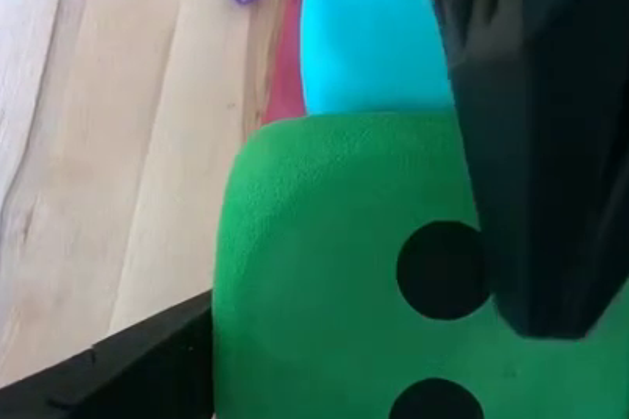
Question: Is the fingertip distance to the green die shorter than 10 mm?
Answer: no

